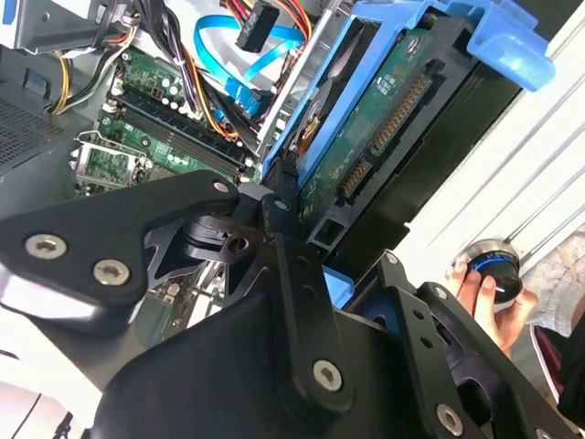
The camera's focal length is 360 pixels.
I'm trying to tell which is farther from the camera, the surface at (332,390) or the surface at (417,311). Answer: The surface at (417,311).
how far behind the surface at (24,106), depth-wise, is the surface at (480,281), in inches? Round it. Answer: 3 inches.
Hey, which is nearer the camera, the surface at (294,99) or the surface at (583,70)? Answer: The surface at (294,99).
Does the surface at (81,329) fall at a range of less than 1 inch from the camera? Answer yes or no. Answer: No.
